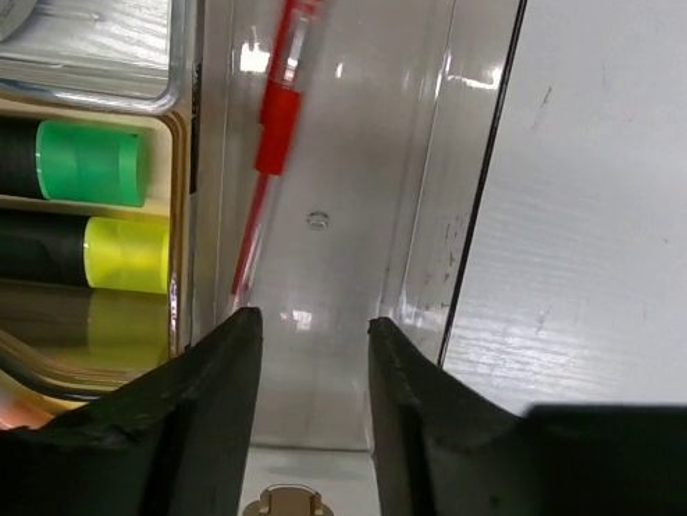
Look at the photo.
In this image, the depth of the point at (98, 70) is roughly 18.0 cm.
The range from the camera to the point at (337, 327) is 22.6 cm.
The distance separating the point at (146, 384) and the point at (98, 70) is roughly 13.2 cm.
From where the picture was taken, the point at (146, 384) is about 9.1 cm away.
The straight-line distance between the point at (419, 420) and the point at (182, 308) is 9.3 cm.
